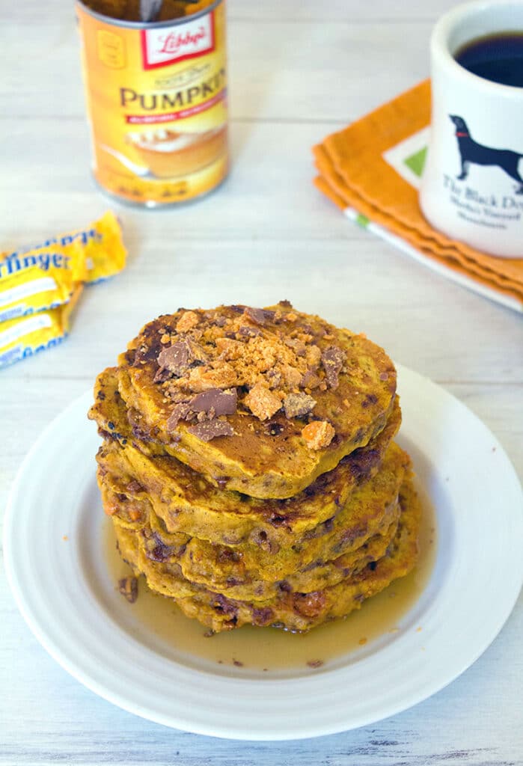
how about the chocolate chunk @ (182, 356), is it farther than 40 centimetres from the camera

yes

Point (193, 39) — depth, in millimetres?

Its depth is about 759 millimetres.

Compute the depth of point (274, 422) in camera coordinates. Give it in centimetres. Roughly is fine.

It's roughly 57 centimetres from the lens.

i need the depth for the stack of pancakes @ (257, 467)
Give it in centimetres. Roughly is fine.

I'd say 55 centimetres.

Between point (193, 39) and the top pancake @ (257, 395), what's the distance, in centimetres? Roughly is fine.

My estimate is 27 centimetres.

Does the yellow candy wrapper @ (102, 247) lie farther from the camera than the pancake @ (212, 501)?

yes

